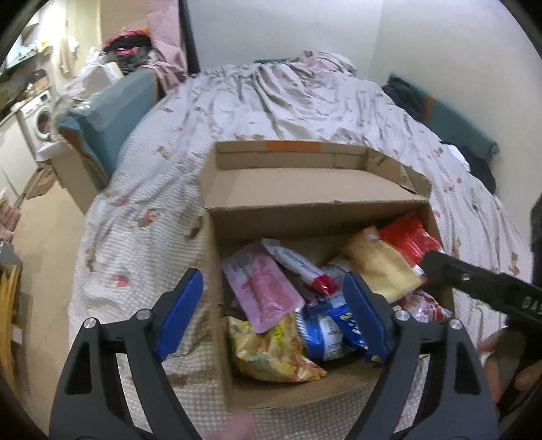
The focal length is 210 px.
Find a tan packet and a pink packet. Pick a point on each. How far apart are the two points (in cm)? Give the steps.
Tan packet: pixel (379, 267), depth ≈ 20.2 cm
Pink packet: pixel (264, 291), depth ≈ 21.1 cm
Gap across the image ≈ 12.8 cm
Depth gap = 21.1 − 20.2 = 0.9 cm
Distance = √(gap across the image² + depth gap²) = √(12.8² + 0.9²) = 12.8 cm
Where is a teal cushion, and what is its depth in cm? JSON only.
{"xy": [111, 112], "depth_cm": 29.5}
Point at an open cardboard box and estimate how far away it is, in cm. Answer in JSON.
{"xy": [305, 190], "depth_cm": 22.6}
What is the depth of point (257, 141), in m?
0.33
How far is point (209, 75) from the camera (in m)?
0.90
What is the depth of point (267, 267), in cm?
22.9
